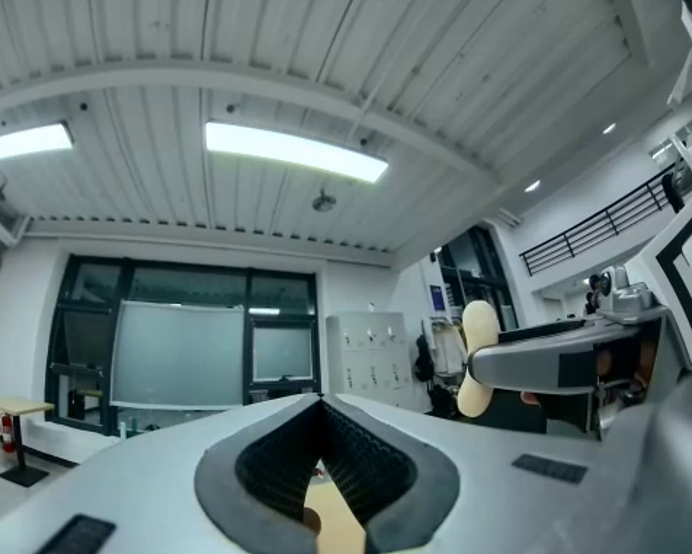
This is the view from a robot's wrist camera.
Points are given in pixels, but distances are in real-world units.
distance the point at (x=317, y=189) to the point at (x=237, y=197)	0.8 m
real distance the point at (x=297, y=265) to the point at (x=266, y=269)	0.4 m
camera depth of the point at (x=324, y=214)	2.4 m
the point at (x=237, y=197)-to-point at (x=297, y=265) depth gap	0.9 m
